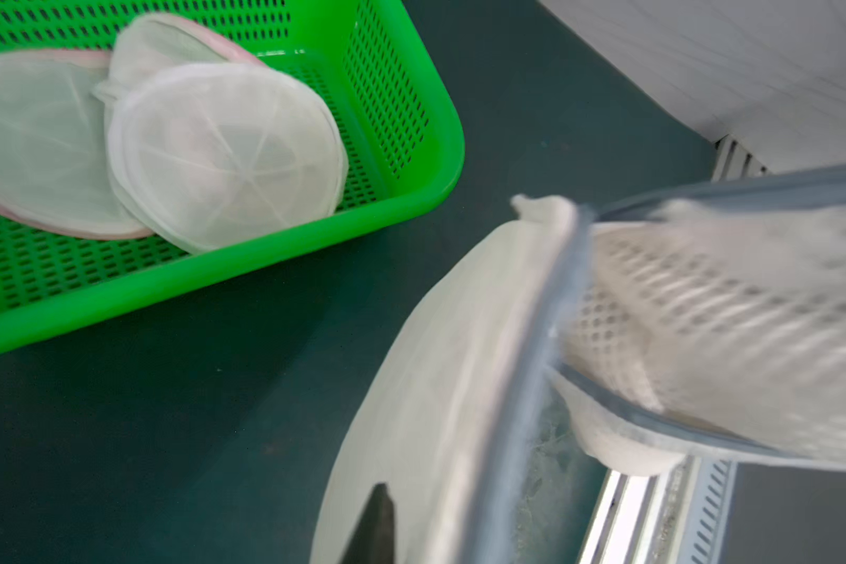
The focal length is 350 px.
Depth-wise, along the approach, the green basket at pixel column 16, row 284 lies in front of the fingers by 15.7 cm.
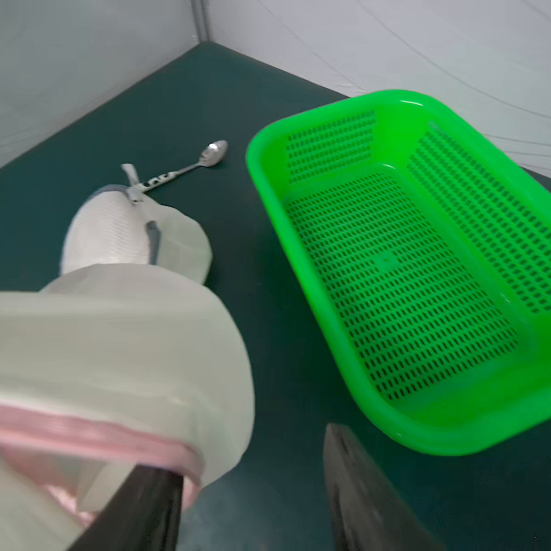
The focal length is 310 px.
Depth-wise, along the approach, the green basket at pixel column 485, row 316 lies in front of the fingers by 24.1 cm.
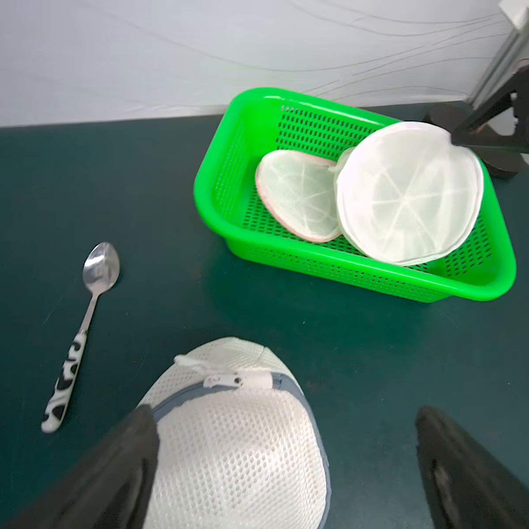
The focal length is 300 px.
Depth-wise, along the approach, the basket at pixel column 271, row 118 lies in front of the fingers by 40.7 cm.
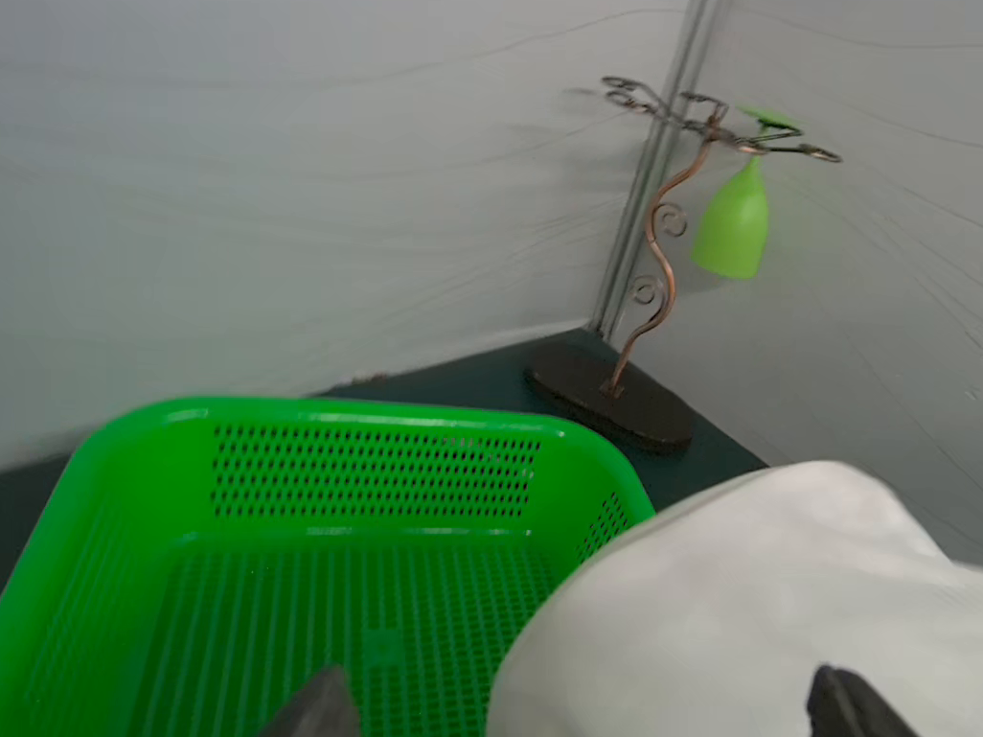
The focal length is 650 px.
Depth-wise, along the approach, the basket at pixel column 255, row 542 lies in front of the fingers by 29.3 cm.
